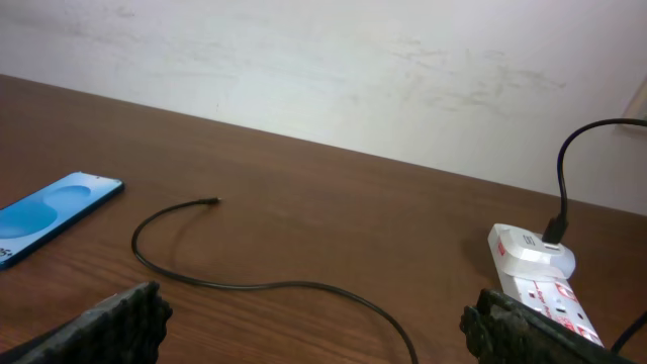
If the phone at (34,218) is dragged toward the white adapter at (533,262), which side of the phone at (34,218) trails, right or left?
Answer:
Left
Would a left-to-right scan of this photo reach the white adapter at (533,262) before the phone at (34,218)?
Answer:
No
